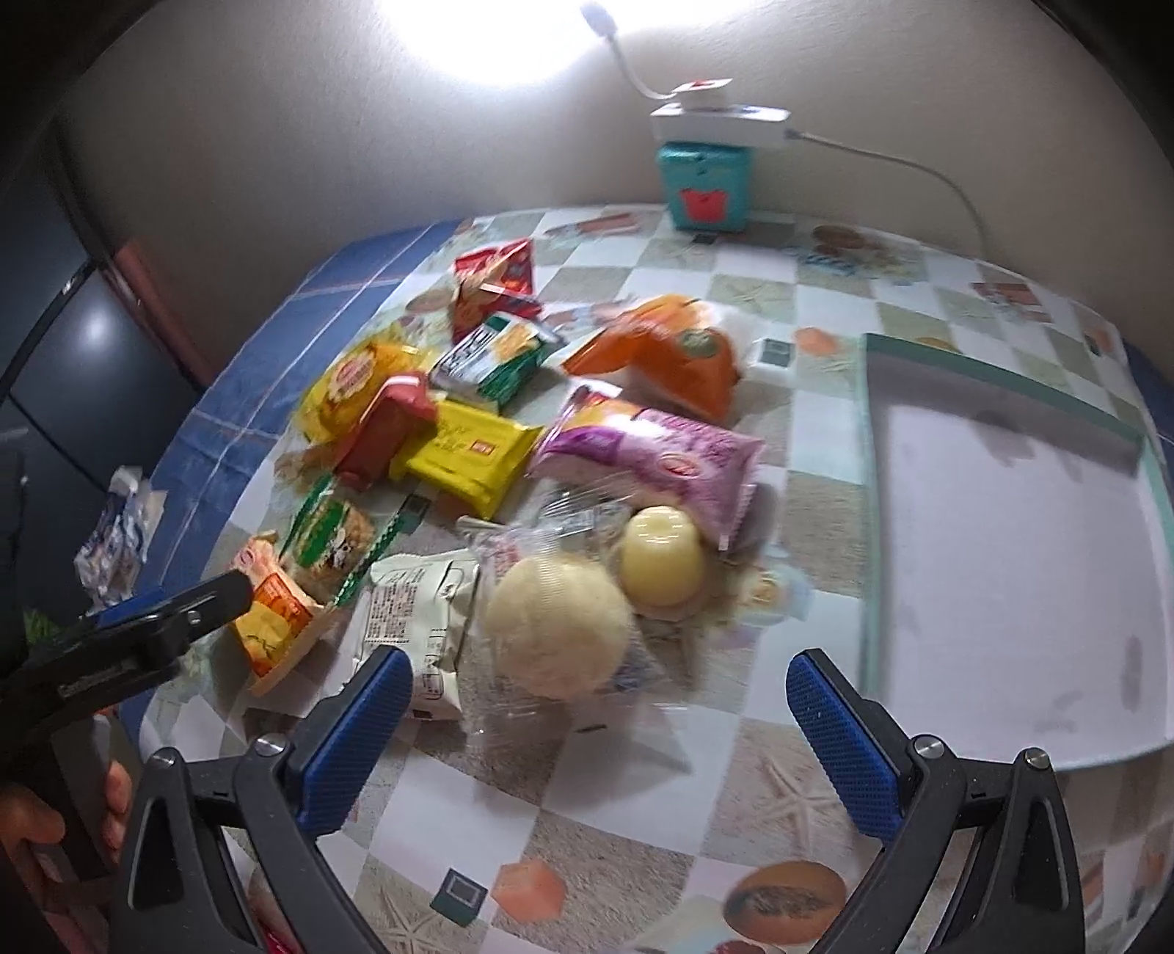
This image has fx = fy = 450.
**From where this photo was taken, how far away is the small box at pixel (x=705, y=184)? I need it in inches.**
The depth is 12.1 inches.

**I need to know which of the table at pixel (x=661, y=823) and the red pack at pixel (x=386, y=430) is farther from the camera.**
The red pack is farther.

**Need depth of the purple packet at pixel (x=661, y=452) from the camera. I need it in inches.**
The purple packet at pixel (x=661, y=452) sits about 7.5 inches away.

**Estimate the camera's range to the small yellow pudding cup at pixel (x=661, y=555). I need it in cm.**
17.3 centimeters or so.

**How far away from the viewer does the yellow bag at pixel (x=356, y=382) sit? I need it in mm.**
That's 266 millimeters.

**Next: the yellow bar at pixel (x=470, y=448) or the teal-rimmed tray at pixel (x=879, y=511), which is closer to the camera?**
The nearer one is the teal-rimmed tray.

